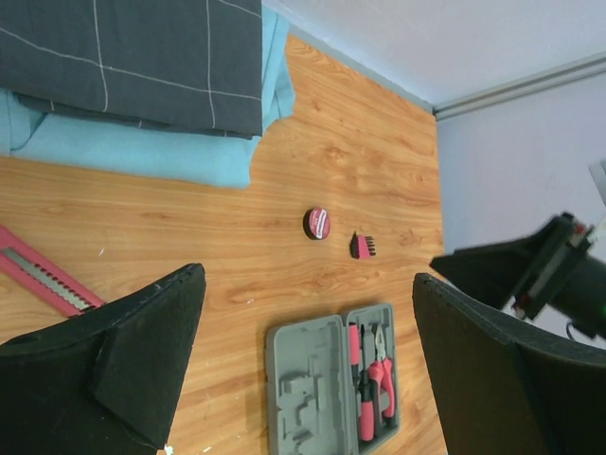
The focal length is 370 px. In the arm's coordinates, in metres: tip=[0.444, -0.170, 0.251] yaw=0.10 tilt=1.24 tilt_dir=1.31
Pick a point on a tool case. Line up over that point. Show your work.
Tool case: pixel (314, 407)
Where the gripper would land: (108, 290)
Gap right in the picture ≈ 0.251 m
Gap up in the picture ≈ -0.129 m
Picture right, in the arm's axes = (cos(yaw), sin(yaw)) = (cos(0.10), sin(0.10)) = (0.995, 0.100)
Picture up, in the arm's axes = (-sin(yaw), cos(yaw)) = (-0.100, 0.995)
Move = gap right · picture right + gap up · picture up = 0.251 · (0.995, 0.100) + (-0.129) · (-0.100, 0.995) = (0.263, -0.103) m
Goal = tip + move = (0.444, -0.170) + (0.263, -0.103) = (0.707, -0.273) m
Distance to move = √(0.263² + (-0.103)²) = 0.282 m
Already lined up (within 0.02 m)? 0.282 ≥ 0.02, so no
